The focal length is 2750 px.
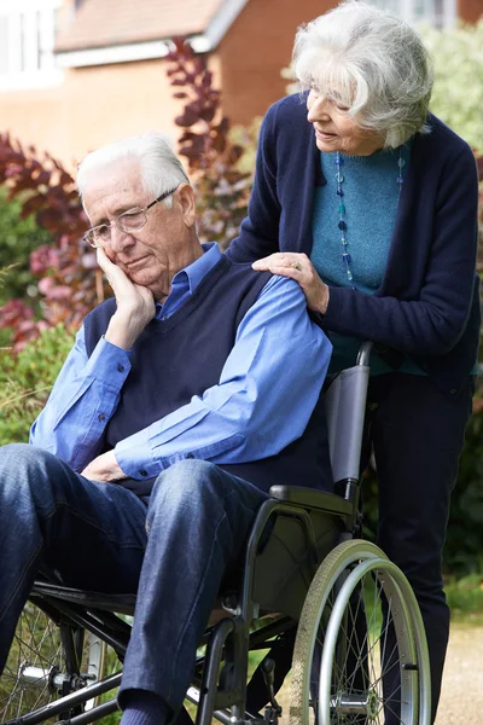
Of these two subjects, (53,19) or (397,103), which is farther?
(53,19)

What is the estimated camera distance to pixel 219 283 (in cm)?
707

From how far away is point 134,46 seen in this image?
3075 cm

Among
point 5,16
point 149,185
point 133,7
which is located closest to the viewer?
point 149,185

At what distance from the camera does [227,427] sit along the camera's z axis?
21.3 feet

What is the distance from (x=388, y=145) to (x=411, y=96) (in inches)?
8.0

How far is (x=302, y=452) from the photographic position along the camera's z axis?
670 centimetres

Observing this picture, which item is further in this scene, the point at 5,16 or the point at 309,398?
the point at 5,16

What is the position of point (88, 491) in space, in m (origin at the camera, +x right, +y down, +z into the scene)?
(-0.34, 0.29, 6.17)

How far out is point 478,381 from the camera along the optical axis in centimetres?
1287

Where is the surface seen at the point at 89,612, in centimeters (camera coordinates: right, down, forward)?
(-36, 59, 647)

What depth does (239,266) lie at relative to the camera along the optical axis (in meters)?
7.23

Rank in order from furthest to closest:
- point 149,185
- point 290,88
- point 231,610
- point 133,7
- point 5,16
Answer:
point 5,16 → point 133,7 → point 290,88 → point 149,185 → point 231,610

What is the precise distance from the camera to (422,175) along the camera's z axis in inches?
279

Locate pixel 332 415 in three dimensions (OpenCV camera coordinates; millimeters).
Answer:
(237, 137, 7152)

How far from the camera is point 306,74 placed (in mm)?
6887

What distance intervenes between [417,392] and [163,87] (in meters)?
22.8

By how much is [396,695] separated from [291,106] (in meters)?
1.62

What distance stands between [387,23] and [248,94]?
2292 centimetres

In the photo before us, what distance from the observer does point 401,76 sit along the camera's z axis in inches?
268

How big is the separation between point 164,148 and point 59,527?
1.54 meters

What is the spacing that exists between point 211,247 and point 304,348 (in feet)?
2.06

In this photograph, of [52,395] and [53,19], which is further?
[53,19]
